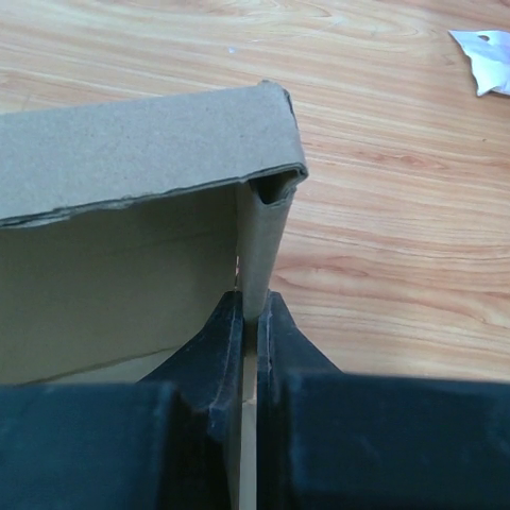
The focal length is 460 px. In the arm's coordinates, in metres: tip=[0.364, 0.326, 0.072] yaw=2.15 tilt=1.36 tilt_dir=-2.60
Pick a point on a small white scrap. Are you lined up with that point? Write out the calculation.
Small white scrap: at (502, 71)
Spot straight below the gripper: (230, 307)
Gap right in the picture ≈ 0.184 m
Gap up in the picture ≈ 0.194 m
Picture right, in the arm's axes = (cos(yaw), sin(yaw)) = (cos(2.15), sin(2.15)) = (-0.547, 0.837)
Picture up, in the arm's axes = (-sin(yaw), cos(yaw)) = (-0.837, -0.547)
Move = gap right · picture right + gap up · picture up = 0.184 · (-0.547, 0.837) + 0.194 · (-0.837, -0.547) = (-0.263, 0.048) m
New position = tip + move = (0.364, 0.326) + (-0.263, 0.048) = (0.101, 0.374) m
Length of the move = √((-0.263)² + 0.048²) = 0.267 m
Lined up (within 0.02 m)? 0.267 ≥ 0.02, so no
